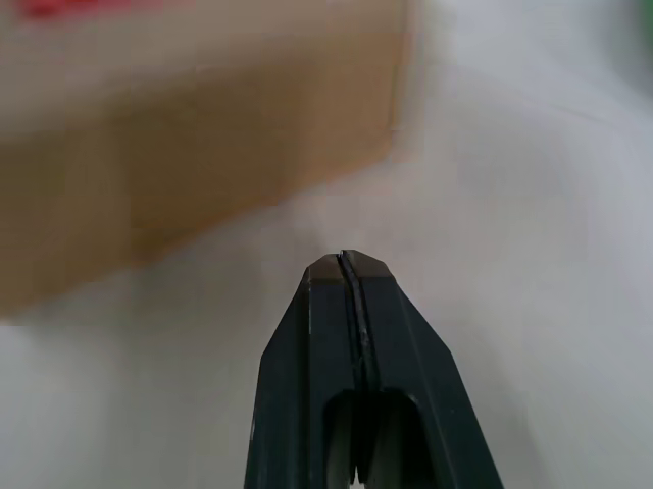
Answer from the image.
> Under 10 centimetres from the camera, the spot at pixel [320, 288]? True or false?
true
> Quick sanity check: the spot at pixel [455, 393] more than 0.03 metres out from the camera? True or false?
true
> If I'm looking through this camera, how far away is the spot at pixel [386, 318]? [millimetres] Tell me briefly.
From where the picture was taken, the spot at pixel [386, 318] is about 66 millimetres away.
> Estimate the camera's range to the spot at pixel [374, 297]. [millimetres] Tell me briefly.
In camera coordinates, the spot at pixel [374, 297] has a depth of 70 millimetres.
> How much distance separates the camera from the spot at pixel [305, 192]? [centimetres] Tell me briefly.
The estimated depth of the spot at pixel [305, 192] from the camera is 14.1 centimetres.
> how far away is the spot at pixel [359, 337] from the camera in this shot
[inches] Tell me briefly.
Measured from the camera, the spot at pixel [359, 337] is 2.5 inches away.
